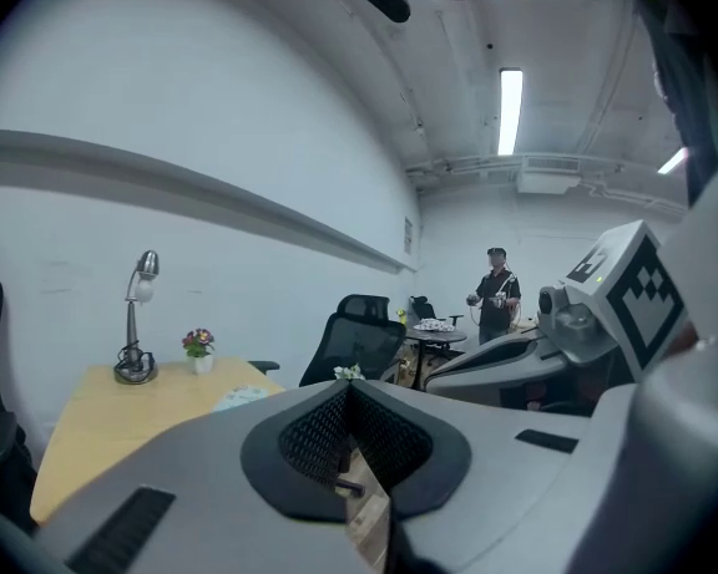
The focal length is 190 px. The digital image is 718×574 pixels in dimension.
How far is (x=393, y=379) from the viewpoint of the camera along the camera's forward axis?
144.6cm

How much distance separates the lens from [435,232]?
129.08 inches

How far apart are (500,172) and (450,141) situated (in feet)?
3.873

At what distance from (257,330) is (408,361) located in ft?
6.627

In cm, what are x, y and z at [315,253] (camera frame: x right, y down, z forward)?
(-32.4, -25.5, 138.4)

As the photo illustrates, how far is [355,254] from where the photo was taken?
1853mm

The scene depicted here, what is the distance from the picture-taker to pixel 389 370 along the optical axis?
4.475 feet

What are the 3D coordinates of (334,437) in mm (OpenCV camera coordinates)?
(-11, 76, 79)

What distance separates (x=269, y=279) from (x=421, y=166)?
9.401 feet

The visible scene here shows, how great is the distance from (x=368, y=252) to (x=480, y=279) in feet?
6.930

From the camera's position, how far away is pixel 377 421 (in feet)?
0.250

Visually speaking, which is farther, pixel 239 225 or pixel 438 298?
pixel 438 298

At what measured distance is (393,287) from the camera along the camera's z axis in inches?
105.78

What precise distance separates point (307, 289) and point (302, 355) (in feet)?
1.609

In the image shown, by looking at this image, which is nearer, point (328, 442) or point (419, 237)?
point (328, 442)

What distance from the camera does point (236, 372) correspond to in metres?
0.557

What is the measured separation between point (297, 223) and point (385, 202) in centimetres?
130.0

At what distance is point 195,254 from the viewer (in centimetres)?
69.6

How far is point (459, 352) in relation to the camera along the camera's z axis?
283.1 centimetres

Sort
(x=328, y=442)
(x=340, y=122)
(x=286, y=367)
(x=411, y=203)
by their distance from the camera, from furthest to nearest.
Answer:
(x=411, y=203) > (x=340, y=122) > (x=286, y=367) > (x=328, y=442)

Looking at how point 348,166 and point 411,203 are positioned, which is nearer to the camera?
point 348,166

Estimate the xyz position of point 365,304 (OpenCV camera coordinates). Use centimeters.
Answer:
(4.1, 10.5, 112.1)

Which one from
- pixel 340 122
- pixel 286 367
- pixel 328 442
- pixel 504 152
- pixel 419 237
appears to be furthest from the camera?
pixel 419 237
